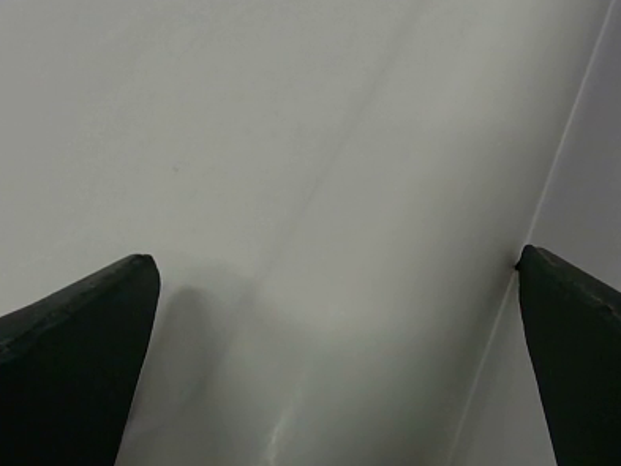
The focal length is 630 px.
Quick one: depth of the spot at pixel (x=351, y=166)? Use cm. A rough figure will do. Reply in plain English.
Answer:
Measured from the camera, the spot at pixel (x=351, y=166) is 14 centimeters away.
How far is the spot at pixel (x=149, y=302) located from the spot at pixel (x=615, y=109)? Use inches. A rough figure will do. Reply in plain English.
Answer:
Straight-line distance, the spot at pixel (x=149, y=302) to the spot at pixel (x=615, y=109): 6 inches.
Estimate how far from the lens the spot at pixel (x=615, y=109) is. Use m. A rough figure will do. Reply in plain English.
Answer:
In camera coordinates, the spot at pixel (x=615, y=109) has a depth of 0.19 meters.
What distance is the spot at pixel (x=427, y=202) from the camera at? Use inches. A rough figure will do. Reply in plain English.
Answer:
The spot at pixel (x=427, y=202) has a depth from the camera of 5 inches.
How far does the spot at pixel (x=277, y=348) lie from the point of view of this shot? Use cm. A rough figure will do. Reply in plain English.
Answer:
The spot at pixel (x=277, y=348) sits 13 centimeters from the camera.
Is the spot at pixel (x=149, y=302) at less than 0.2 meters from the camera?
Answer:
yep
